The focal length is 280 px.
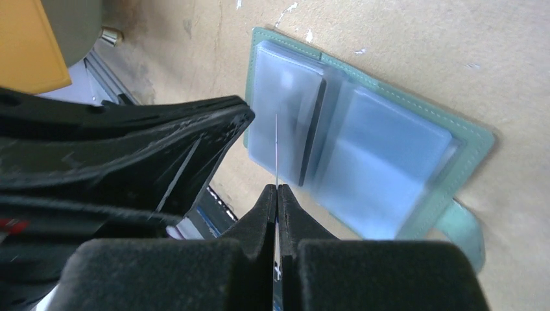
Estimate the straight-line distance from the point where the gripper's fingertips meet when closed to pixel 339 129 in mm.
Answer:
52

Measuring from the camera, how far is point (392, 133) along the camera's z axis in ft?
0.48

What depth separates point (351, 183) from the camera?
17.9cm

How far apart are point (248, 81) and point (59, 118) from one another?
0.446 ft

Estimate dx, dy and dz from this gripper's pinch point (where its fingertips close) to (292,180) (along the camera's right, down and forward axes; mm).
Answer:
(11, 0, 62)

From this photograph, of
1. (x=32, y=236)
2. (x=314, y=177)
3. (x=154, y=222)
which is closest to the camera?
(x=32, y=236)

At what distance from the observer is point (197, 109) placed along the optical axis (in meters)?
0.16

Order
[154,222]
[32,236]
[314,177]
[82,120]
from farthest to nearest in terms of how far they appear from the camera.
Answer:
[314,177], [154,222], [82,120], [32,236]

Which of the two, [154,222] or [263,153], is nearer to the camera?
[154,222]

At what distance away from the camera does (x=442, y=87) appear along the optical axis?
0.13 metres

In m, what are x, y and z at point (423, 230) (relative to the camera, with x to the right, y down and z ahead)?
(0.081, 0.040, 0.158)

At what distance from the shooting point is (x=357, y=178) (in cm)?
17.3

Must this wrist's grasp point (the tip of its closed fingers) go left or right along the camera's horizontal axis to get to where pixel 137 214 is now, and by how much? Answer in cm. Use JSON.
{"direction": "left", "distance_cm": 7.3}

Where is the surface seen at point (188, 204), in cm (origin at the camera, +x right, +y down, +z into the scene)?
(-5.7, 2.7, 17.5)

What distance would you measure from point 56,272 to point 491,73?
227 mm

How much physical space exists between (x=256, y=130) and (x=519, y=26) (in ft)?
0.52

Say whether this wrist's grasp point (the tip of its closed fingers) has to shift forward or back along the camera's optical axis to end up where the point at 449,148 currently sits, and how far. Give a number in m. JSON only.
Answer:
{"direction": "back", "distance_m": 0.021}

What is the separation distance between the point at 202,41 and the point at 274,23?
0.325 ft

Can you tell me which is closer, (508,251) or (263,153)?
(508,251)

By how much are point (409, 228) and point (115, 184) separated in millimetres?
161

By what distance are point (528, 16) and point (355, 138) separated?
8.7cm

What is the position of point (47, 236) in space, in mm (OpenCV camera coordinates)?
(-98, 32, 117)

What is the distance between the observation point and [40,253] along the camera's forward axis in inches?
4.59

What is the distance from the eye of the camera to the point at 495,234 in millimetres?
137

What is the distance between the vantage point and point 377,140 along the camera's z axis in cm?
15.3

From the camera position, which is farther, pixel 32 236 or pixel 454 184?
pixel 454 184

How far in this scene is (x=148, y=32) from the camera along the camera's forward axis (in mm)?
334
